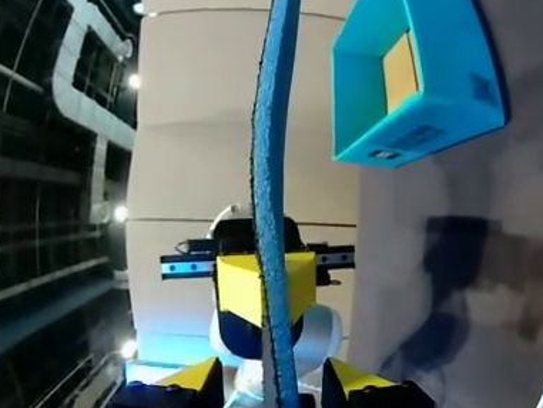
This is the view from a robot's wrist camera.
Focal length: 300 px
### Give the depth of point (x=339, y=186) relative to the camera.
6.2 ft

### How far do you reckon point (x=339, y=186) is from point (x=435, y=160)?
4.7 ft

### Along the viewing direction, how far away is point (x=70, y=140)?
15.7 ft

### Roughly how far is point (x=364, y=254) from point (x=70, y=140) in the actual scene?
19.3 ft

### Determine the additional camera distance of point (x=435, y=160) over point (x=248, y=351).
0.9 ft

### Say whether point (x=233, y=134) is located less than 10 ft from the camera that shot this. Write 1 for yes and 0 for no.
1

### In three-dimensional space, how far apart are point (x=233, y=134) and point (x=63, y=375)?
18.0 ft

